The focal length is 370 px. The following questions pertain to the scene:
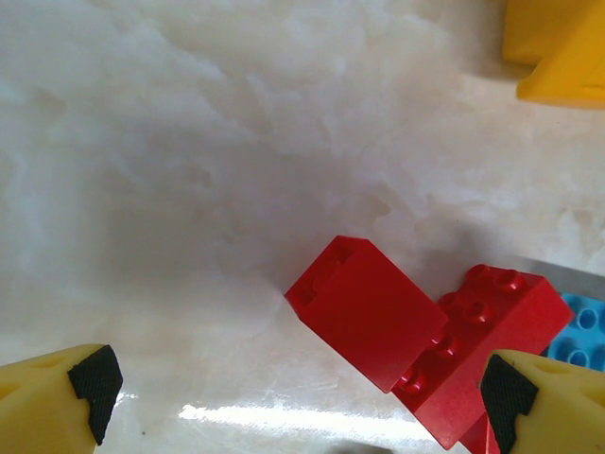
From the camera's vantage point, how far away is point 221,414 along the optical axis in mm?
138

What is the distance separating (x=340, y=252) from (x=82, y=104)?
0.10m

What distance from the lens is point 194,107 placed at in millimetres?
133

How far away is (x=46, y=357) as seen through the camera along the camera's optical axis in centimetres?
8.2

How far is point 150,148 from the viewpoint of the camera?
0.428 feet

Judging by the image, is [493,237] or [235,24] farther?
[493,237]

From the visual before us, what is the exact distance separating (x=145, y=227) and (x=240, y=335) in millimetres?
52

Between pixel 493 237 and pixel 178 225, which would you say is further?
pixel 493 237

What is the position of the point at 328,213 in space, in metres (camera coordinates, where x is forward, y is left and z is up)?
(0.142, -0.012, 0.006)

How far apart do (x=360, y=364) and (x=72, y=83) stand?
13.3 centimetres

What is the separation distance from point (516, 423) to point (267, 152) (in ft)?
0.36

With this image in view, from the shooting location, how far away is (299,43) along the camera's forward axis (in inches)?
5.44

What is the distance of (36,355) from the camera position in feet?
0.41

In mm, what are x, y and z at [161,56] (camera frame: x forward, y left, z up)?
(130, 48, 61)

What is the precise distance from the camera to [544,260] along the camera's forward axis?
159mm

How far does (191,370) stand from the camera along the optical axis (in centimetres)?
13.5
